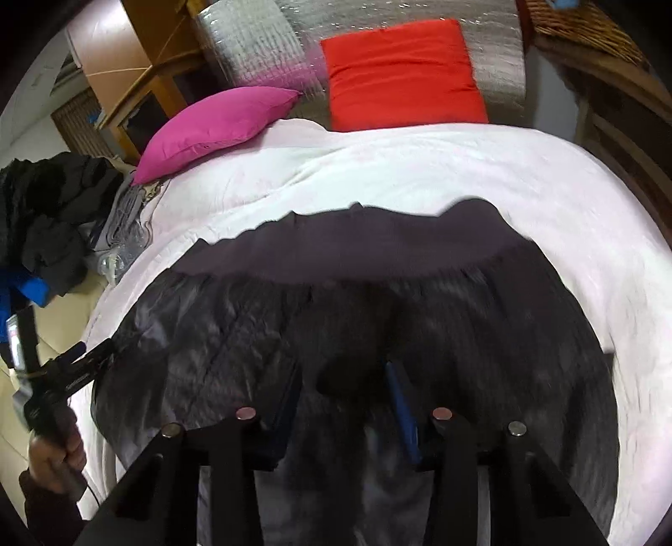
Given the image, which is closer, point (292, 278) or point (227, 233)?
point (292, 278)

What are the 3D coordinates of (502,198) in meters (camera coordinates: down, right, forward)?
(-0.118, 0.196, 0.254)

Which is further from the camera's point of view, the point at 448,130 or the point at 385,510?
the point at 448,130

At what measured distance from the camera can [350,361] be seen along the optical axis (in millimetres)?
141

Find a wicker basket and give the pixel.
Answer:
(584,25)

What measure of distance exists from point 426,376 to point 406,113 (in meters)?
0.564

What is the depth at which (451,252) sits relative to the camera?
0.185 meters

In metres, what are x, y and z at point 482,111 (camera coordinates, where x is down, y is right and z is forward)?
(-0.428, 0.329, 0.421)

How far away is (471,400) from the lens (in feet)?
0.372

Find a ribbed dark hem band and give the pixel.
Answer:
[357,251]

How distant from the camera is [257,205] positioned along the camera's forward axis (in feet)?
1.387

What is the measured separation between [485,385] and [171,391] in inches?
8.37

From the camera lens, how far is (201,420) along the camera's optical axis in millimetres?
138

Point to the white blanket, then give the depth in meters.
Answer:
[420,177], 0.316 meters

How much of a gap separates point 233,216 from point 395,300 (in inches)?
15.10

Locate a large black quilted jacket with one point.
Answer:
(345,336)

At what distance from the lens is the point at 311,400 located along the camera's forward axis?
0.434 feet

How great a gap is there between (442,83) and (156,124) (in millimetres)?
923

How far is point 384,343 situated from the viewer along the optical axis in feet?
0.479

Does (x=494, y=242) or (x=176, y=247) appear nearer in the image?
(x=494, y=242)

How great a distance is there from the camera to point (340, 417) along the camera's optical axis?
12.4 centimetres
